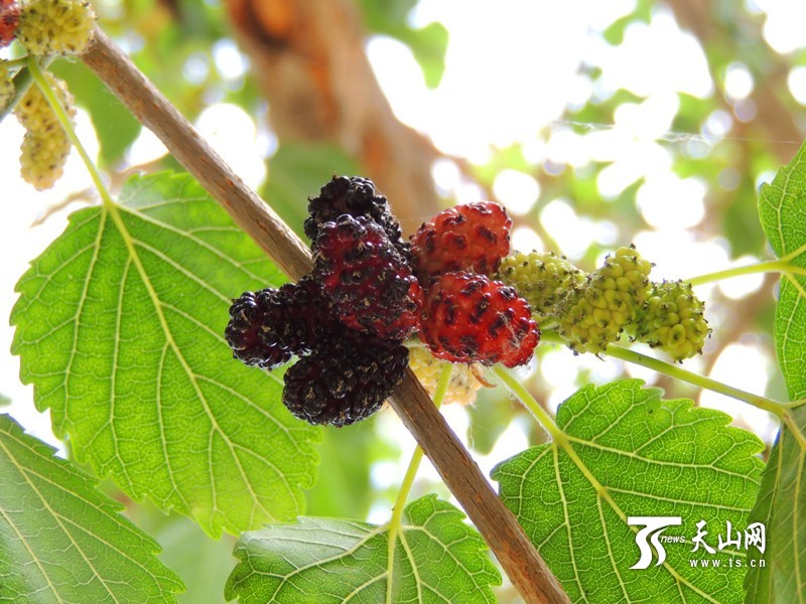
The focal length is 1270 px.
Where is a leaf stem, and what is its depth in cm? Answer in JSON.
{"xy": [68, 127], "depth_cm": 24.1}
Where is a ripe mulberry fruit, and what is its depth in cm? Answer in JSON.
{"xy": [282, 324], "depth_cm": 20.6}
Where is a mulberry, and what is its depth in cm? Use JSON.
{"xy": [345, 381], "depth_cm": 20.3}
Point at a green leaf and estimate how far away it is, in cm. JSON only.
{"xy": [162, 357], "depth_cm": 25.7}
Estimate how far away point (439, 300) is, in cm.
20.9
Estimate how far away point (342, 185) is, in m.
0.217
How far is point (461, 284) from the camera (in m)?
0.209
